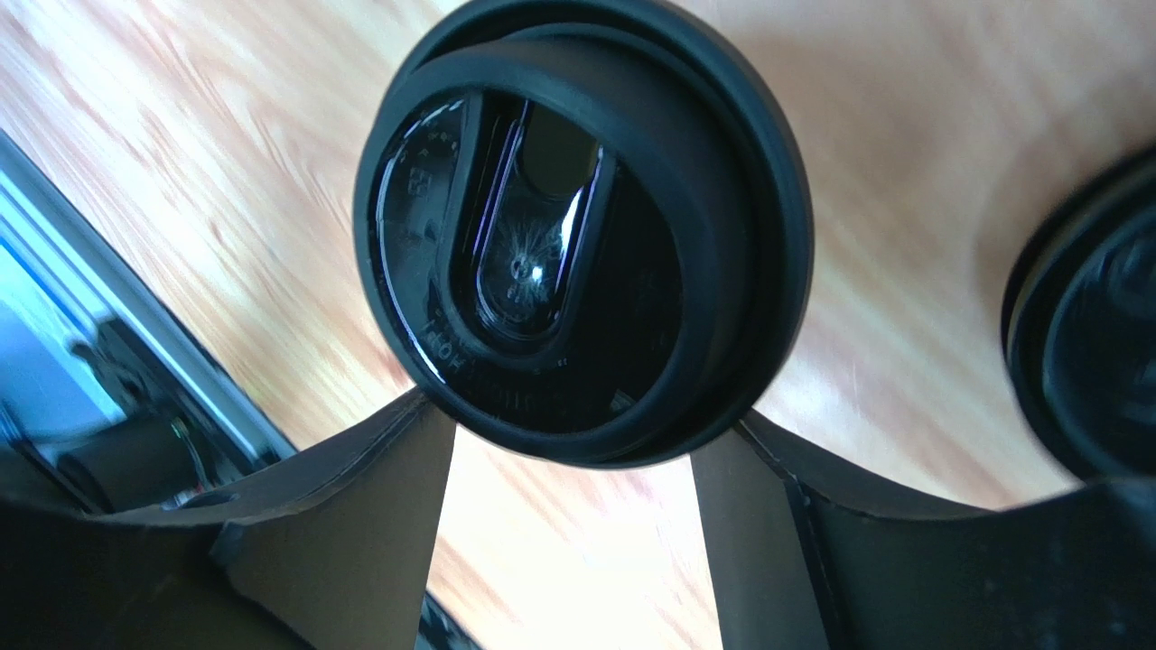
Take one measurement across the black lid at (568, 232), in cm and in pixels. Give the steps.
True size ~ 8.1 cm
Opposite edges: (356, 232), (809, 232)
Size in pixels = 809 - 356 = 453 px
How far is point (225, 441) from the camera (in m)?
0.375
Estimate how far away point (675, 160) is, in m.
0.080
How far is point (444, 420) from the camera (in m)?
0.135
